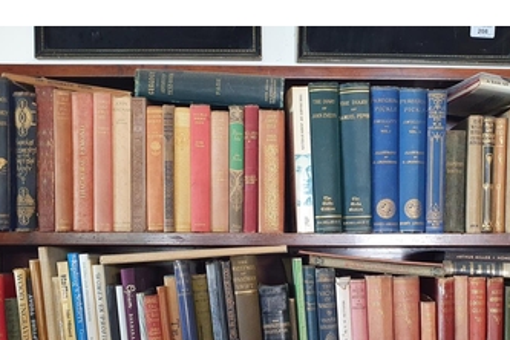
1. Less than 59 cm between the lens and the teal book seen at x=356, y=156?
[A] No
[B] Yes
[A] No
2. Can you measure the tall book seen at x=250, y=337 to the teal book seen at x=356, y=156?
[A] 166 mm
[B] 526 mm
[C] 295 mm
[C] 295 mm
